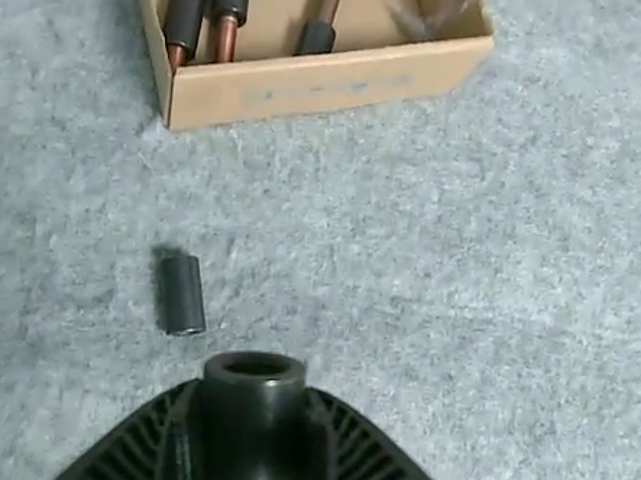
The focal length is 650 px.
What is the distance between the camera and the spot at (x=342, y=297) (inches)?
12.5 inches
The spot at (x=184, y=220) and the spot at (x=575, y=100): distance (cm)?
23.6 centimetres
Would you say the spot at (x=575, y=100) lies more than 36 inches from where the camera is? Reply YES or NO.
NO
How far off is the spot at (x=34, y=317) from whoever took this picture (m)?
0.276 metres
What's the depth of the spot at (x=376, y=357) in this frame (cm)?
31.3 centimetres
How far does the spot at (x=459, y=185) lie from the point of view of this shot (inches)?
13.9 inches
